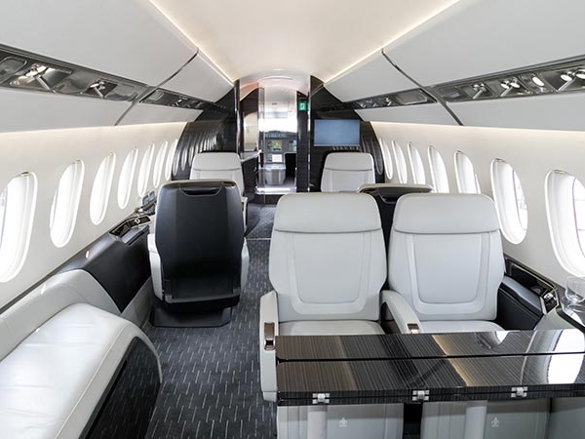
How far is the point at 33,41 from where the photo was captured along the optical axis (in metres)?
1.80

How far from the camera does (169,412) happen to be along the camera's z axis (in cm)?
344

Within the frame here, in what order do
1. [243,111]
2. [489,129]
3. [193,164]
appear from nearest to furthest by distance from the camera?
[489,129] → [193,164] → [243,111]

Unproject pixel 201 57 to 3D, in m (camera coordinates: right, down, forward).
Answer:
(-0.88, -1.56, 4.64)

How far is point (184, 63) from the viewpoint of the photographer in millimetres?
4220

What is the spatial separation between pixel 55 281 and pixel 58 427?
5.12 ft

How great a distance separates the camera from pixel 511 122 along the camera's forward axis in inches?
125

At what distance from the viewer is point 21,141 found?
2.86 m

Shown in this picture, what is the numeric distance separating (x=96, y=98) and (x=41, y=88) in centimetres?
75

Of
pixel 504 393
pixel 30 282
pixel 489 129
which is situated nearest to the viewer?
pixel 504 393

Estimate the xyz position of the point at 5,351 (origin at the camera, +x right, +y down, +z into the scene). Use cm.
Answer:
(-165, 76, 275)

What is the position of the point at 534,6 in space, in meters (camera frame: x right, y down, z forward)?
(0.87, -0.76, 1.76)

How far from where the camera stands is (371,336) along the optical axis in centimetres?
240

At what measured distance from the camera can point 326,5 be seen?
11.2 ft

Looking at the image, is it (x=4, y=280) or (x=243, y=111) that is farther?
(x=243, y=111)

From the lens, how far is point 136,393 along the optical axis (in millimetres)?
3037

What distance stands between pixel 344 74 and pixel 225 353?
3714 mm

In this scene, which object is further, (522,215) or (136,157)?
(136,157)

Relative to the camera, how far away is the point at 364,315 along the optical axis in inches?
136

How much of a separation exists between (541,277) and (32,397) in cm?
326

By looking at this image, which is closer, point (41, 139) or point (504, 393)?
point (504, 393)

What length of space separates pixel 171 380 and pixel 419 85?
3118 millimetres

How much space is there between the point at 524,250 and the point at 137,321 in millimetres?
3658
